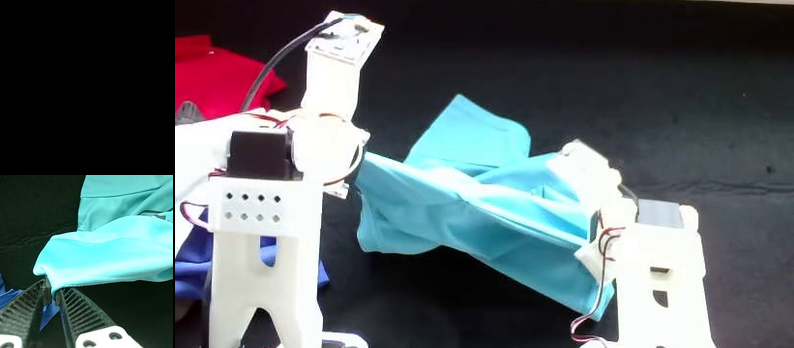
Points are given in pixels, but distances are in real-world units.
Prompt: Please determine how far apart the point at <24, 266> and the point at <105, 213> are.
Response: 15.8 cm

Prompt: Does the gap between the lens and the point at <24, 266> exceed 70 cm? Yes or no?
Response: No

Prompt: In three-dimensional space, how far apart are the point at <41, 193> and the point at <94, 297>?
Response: 18.3 cm

